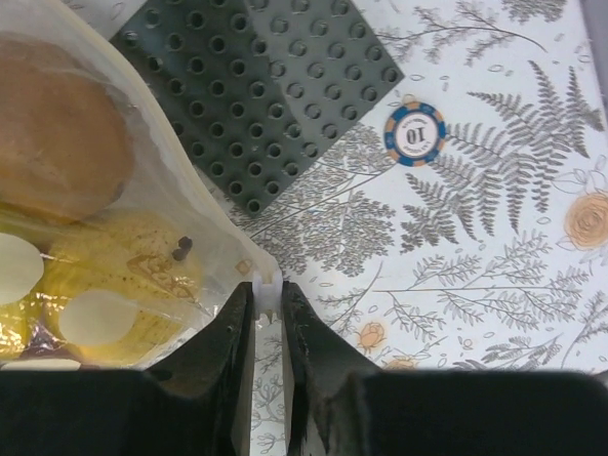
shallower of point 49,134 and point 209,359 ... point 209,359
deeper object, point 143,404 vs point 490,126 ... point 490,126
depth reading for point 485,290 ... 12.8 inches
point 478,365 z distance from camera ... 13.3 inches
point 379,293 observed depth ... 12.3 inches
